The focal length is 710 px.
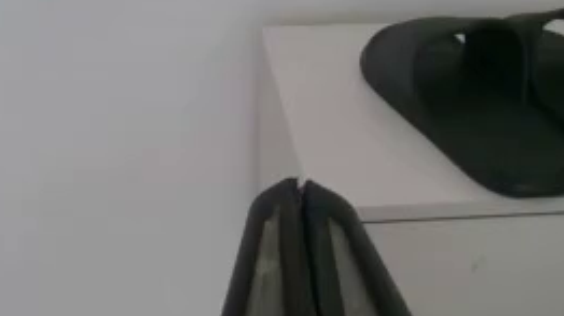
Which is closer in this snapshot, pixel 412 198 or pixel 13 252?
pixel 412 198

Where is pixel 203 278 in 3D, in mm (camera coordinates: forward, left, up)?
(625, 71, -109)

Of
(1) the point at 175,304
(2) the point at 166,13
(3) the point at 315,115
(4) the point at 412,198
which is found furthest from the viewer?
(1) the point at 175,304

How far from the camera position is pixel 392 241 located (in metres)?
0.315

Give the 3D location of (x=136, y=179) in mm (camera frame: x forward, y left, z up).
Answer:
(570, 119, -18)

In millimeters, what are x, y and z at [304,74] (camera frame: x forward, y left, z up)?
(434, -13, 50)

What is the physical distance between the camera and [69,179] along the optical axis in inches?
22.08

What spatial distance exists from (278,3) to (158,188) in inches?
6.95

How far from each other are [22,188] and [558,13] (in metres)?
0.405

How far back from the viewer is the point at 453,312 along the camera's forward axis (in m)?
0.344

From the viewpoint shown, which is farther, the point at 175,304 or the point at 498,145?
the point at 175,304

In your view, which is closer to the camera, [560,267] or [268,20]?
[560,267]

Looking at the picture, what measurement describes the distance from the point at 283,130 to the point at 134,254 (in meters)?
0.271

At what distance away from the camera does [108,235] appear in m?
0.591

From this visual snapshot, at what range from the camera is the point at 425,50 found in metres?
0.400

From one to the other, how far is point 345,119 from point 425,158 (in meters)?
0.053

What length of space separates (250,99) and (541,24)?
0.747ft

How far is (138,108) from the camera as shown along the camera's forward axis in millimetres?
541

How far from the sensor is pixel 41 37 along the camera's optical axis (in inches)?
19.85

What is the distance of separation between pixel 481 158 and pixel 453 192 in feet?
0.079

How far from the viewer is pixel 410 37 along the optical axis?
0.403m

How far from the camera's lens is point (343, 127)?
0.368 metres

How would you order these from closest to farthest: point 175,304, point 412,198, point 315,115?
point 412,198, point 315,115, point 175,304
